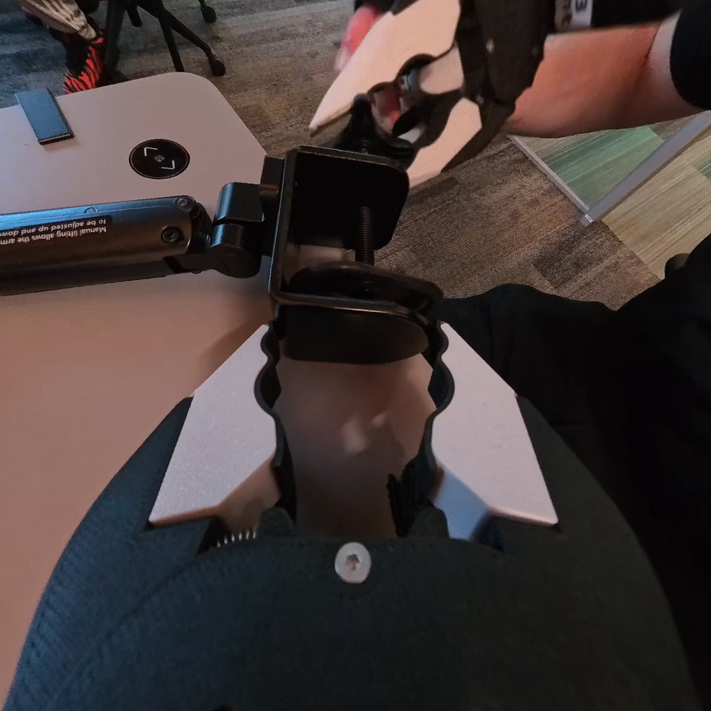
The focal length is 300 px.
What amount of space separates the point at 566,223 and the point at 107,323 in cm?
169.4

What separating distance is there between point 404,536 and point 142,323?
17.2 cm

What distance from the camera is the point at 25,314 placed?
150 millimetres

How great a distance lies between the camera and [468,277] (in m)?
1.158

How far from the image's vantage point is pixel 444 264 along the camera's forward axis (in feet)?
3.810

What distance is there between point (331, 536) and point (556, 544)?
10.8 cm

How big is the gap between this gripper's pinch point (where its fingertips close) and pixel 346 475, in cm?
7.5

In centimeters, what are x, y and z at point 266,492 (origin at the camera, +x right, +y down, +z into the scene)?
(-2.1, 3.2, 7.0)

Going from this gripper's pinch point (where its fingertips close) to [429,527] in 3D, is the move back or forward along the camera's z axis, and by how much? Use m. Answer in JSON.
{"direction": "back", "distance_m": 0.095}

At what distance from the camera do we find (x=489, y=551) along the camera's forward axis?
51 millimetres

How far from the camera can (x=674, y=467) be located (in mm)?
256

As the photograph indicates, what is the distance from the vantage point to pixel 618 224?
137.7 cm

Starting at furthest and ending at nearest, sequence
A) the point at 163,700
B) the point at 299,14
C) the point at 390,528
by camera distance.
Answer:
1. the point at 299,14
2. the point at 390,528
3. the point at 163,700

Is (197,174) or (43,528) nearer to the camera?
(43,528)

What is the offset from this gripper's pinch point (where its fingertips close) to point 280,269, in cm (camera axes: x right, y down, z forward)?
(-2.9, -1.7, -3.9)

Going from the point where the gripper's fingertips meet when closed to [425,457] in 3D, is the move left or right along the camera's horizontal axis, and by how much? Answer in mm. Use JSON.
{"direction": "right", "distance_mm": 17}

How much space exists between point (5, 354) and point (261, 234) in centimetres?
13.5

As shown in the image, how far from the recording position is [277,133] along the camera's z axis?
1.252 m

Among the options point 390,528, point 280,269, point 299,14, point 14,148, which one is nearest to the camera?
point 280,269

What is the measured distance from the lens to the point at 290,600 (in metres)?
0.045

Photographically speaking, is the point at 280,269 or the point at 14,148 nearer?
the point at 280,269

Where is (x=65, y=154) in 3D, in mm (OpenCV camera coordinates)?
(-179, -124, 184)

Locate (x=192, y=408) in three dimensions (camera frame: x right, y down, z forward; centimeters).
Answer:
(-4.7, 1.5, 8.5)

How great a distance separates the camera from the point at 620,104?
29.6 cm

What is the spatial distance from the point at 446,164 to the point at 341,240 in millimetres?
97

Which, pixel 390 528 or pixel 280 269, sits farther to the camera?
pixel 390 528

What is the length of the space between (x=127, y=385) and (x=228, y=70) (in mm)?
1805
